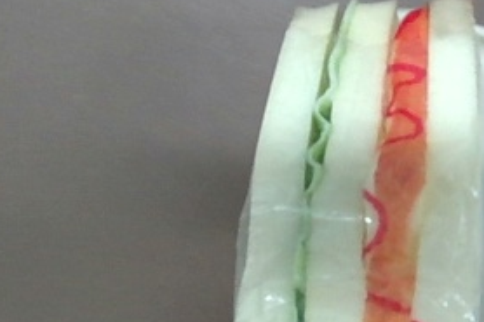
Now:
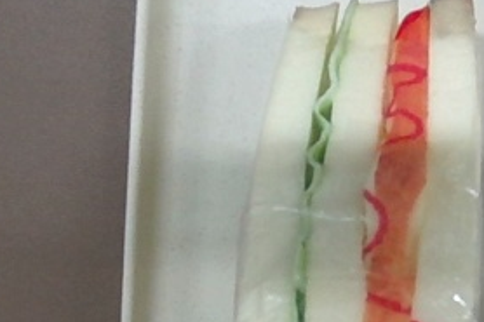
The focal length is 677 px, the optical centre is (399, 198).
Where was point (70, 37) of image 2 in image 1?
[243, 121]
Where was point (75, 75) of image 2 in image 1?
[242, 152]
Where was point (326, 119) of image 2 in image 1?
moved
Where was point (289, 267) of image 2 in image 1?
moved
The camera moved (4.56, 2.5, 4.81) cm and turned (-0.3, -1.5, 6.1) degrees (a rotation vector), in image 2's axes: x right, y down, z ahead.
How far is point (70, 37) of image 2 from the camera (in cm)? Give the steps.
Match in image 1: (243, 121)
Lens distortion: small
Without the rotation = (243, 121) rotated by (0.3, 1.5, -6.1) degrees = (254, 134)
Disparity in x = 254 - 70 = 184 px
Pixels from centre = 254 - 399 = -145 px
Depth = (focal length * move right - pixels from centre * move ahead) / disparity = (677 * 4.56 - (-145) * 4.81) / 184 = (3087.12 - (-697.45)) / 184 = 3784.57 / 184 = 20.6 cm
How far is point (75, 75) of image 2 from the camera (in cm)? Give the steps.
Match in image 1: (242, 152)
Lens distortion: small
Without the rotation = (242, 152) rotated by (0.3, 1.5, -6.1) degrees = (256, 165)
Disparity in x = 256 - 75 = 181 px
Pixels from centre = 256 - 399 = -143 px
Depth = (focal length * move right - pixels from centre * move ahead) / disparity = (677 * 4.56 - (-143) * 4.81) / 181 = (3087.12 - (-687.83)) / 181 = 3774.95 / 181 = 20.9 cm
